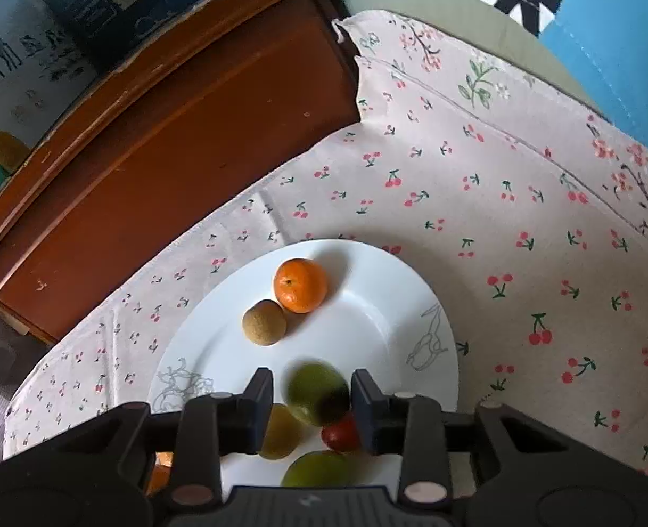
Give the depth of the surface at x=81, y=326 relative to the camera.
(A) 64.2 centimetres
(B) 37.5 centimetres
B

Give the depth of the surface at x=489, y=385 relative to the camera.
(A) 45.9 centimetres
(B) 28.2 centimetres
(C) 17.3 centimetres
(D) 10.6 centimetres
C

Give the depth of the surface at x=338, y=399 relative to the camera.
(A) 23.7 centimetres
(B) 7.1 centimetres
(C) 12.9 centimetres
C

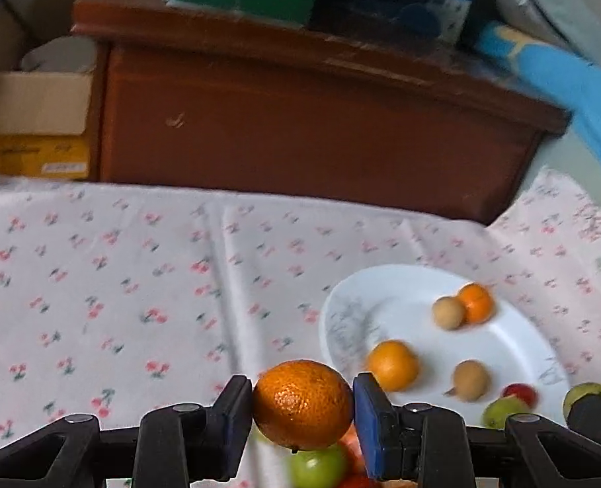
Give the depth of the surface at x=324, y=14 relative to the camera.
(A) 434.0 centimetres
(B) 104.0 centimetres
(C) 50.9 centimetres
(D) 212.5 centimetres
C

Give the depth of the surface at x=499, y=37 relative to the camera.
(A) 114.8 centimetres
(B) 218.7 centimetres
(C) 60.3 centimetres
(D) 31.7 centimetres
C

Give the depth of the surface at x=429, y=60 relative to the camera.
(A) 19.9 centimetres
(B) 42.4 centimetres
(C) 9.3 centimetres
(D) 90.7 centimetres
B

